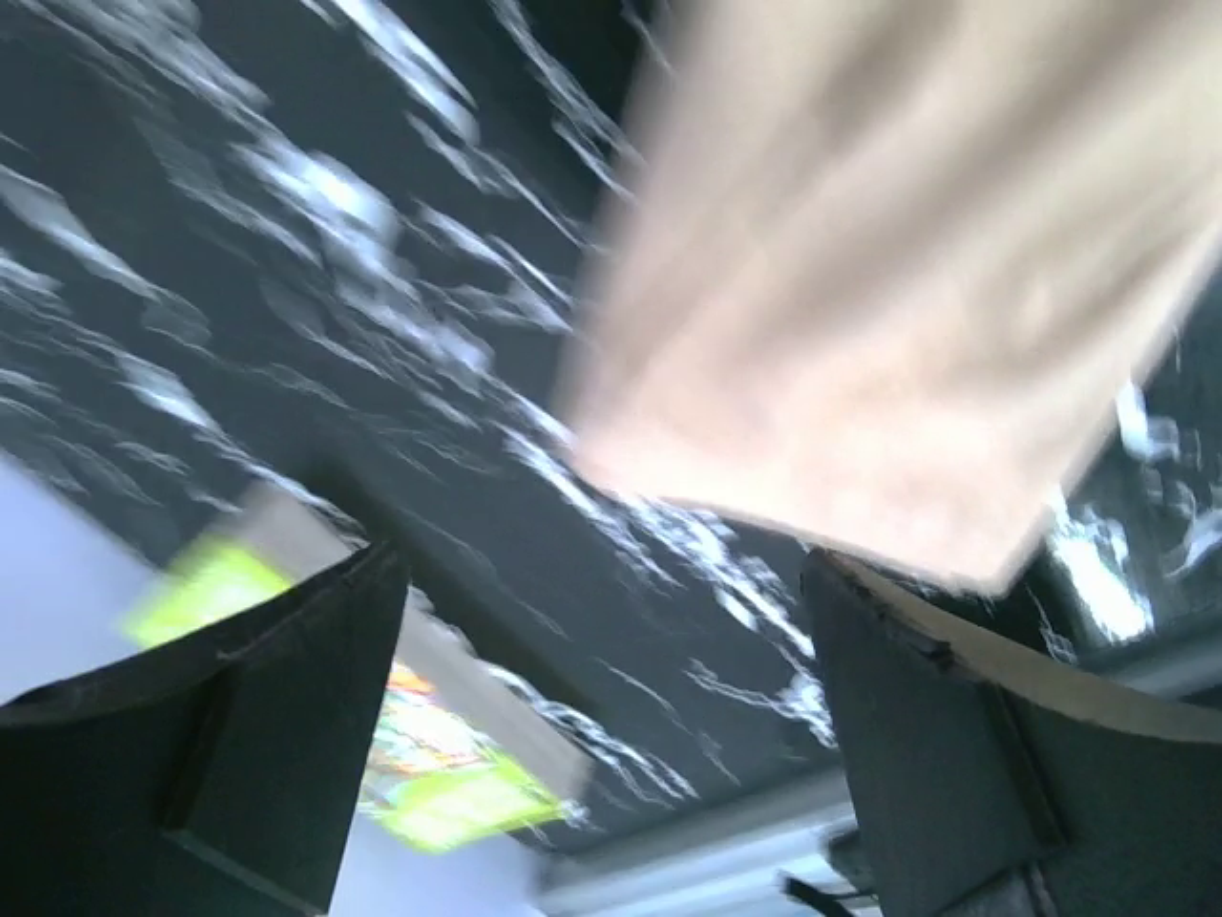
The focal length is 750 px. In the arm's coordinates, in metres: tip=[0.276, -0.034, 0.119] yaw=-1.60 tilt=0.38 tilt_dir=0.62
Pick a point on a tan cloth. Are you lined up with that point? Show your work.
Tan cloth: pixel (923, 224)
Going straight down, the gripper lands at: (688, 348)
Gap right in the image ≈ 0.063 m
Gap up in the image ≈ 0.045 m
Image right, in the arm's axes = (cos(yaw), sin(yaw)) = (cos(-1.60), sin(-1.60)) = (-0.029, -1.000)
Image up, in the arm's axes = (-sin(yaw), cos(yaw)) = (1.000, -0.029)
Move = gap right × image right + gap up × image up = 0.063 × (-0.029, -1.000) + 0.045 × (1.000, -0.029) = (0.043, -0.064) m
Target = tip + move = (0.276, -0.034) + (0.043, -0.064) = (0.319, -0.098) m
Distance to move = √(0.043² + (-0.064)²) = 0.077 m
Lined up (within 0.02 m)? 0.077 ≥ 0.02, so no
